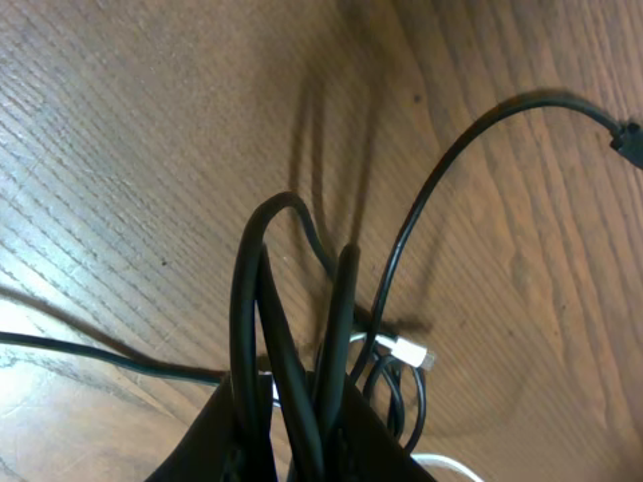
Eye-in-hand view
(1) Work out whether the spot at (2, 138) or the spot at (228, 447) is the more distant one.
Solution: The spot at (2, 138) is the more distant one.
(2) Quick one: depth of the spot at (8, 434) in cm?
Solution: Roughly 18.6cm from the viewpoint.
(3) Checking: how far is the spot at (295, 427) from my camera right now in cm?
Solution: I'd say 6.6cm.
(4) In this picture, how far from the camera is the spot at (232, 154) in cm?
Solution: Depth: 17.4cm.
(5) Between the spot at (427, 391) and the spot at (327, 206), which is further from where the shot was taken?
Solution: I'd go with the spot at (427, 391).
